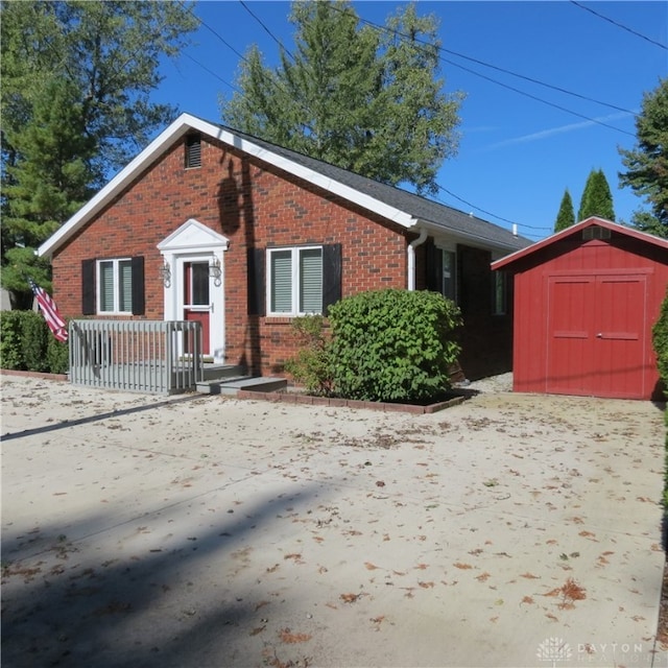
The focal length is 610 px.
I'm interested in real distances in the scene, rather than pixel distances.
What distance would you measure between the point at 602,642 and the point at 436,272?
8.91m

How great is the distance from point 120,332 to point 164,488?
6380mm

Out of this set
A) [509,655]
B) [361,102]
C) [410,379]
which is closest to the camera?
[509,655]

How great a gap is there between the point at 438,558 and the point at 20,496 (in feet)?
11.1

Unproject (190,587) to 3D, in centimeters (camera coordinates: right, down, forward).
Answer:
(-78, 138, 333)

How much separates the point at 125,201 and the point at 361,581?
12.3m

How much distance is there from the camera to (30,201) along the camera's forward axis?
20.6 meters

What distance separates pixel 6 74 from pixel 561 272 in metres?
23.4

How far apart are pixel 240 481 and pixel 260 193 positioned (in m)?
7.69

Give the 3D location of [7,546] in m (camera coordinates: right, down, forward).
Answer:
(-2.07, 1.35, 3.88)

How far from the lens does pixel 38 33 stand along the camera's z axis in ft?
83.7

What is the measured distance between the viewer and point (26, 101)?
78.4ft

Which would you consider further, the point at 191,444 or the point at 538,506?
the point at 191,444

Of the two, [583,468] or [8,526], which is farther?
[583,468]

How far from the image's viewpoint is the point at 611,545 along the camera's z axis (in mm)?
3881

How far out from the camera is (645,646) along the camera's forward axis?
2.76m

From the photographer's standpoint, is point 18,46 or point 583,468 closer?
point 583,468

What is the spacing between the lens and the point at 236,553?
12.3 feet

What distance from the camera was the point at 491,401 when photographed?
9.68 m

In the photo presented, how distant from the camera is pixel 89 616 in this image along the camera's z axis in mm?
3006

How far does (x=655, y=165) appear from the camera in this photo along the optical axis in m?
26.5

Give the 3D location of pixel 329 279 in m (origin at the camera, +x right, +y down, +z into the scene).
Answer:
(-0.08, -0.98, 10.95)

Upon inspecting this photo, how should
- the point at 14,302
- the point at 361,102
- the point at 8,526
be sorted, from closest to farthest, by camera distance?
1. the point at 8,526
2. the point at 14,302
3. the point at 361,102
